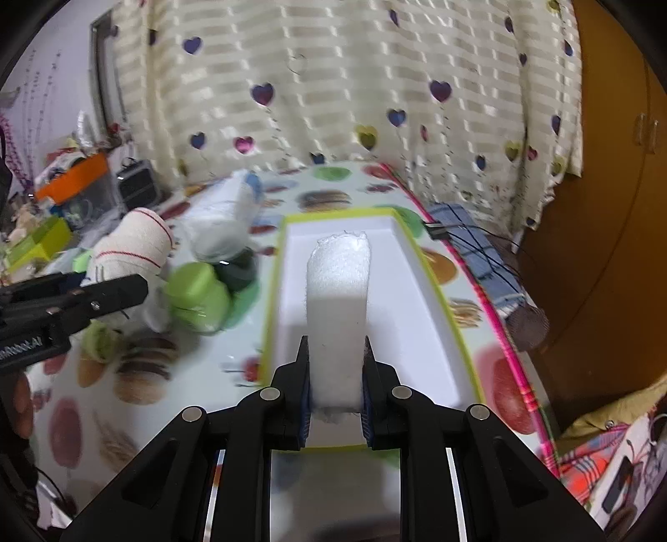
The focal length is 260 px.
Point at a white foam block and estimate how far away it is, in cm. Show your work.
Pixel: (338, 300)
Opposite edges: (306, 322), (366, 325)
Span in the image = sqrt((366 - 306)^2 + (325 - 322)^2) = 60 px
Physical span ≈ 2.0 cm
Depth = focal length * physical span / span in the image = 260 * 2.0 / 60 = 8.7 cm
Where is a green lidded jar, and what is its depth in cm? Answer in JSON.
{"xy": [198, 296], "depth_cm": 20.4}
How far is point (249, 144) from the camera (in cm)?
56.8
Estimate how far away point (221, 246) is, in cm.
25.1
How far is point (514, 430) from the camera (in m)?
0.141
